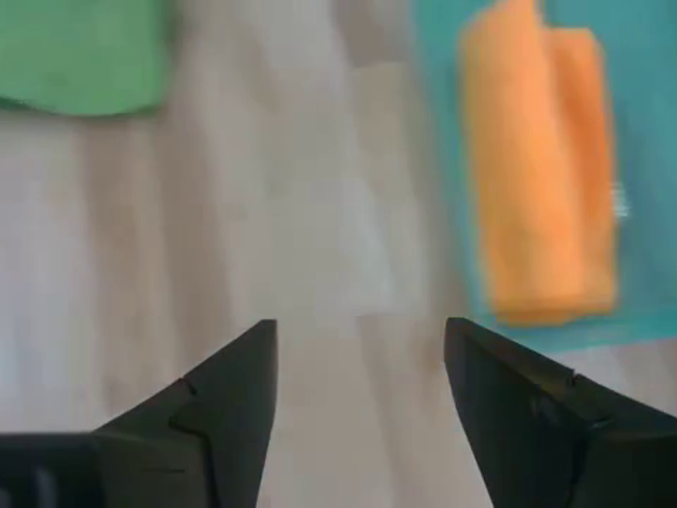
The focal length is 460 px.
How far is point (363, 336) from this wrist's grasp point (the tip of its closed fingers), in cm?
14.7

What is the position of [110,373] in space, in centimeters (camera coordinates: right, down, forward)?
(-13.2, 6.9, 26.0)

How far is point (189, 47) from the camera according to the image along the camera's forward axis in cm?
29.1

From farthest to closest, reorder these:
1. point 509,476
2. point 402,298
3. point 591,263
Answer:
point 402,298
point 591,263
point 509,476

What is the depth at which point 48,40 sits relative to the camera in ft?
0.938

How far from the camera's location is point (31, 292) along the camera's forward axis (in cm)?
27.1

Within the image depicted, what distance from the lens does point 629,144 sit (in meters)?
0.263

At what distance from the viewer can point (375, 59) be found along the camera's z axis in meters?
0.281

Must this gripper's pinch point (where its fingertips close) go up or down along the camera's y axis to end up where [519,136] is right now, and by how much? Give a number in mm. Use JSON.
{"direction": "up", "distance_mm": 75}

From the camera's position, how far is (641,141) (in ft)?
0.861

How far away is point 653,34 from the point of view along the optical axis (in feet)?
0.893

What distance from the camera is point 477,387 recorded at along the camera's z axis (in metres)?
0.090

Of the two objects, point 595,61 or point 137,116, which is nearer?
point 595,61

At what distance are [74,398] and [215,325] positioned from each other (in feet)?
0.307

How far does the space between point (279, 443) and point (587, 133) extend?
22.3 cm

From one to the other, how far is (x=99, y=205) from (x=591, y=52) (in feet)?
0.939

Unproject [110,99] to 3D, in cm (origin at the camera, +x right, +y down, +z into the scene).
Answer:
(-14.5, -9.8, 28.5)

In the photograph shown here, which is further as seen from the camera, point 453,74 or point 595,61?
point 453,74

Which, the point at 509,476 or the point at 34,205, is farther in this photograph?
the point at 34,205

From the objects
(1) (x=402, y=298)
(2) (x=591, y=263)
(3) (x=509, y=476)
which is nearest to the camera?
(3) (x=509, y=476)

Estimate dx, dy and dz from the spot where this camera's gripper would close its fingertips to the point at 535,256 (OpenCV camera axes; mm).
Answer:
(85, -18, 106)

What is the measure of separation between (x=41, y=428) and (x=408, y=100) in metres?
0.288

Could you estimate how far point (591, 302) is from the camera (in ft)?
0.699

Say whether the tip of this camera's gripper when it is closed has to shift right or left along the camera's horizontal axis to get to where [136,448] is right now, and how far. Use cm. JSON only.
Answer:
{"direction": "left", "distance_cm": 2.3}

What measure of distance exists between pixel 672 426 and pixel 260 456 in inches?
2.53

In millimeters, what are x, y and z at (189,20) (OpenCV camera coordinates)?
(-97, -152, 294)

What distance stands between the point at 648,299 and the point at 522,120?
0.119 metres
